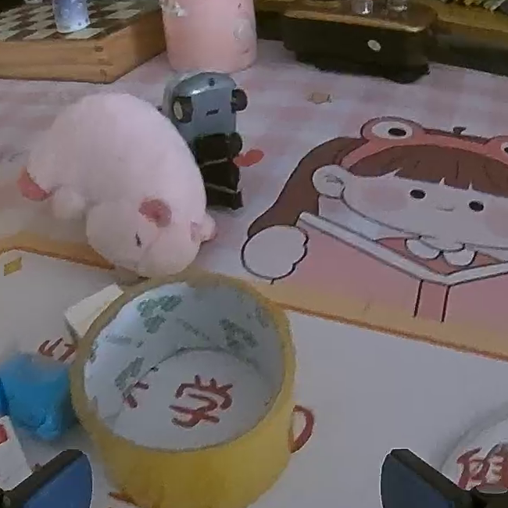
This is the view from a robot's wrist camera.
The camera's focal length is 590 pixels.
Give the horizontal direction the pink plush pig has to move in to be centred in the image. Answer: right
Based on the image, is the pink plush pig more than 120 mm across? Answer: no
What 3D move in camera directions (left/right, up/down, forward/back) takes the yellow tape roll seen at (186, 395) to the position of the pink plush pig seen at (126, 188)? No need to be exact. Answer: 30 mm left, 94 mm up, 20 mm forward
